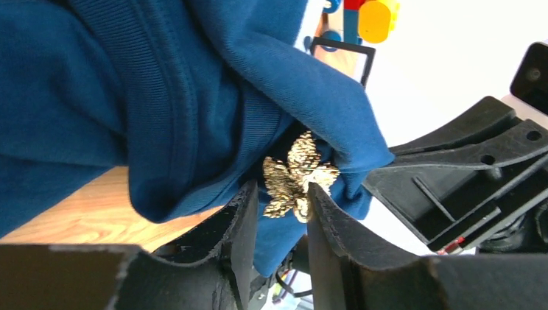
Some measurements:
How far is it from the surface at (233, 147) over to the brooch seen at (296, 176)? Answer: around 33 mm
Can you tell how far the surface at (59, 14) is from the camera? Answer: around 91 mm
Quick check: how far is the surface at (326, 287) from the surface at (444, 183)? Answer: around 149 mm
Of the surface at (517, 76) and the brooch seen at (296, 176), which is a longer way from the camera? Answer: the surface at (517, 76)
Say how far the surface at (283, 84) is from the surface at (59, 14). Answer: around 69 mm
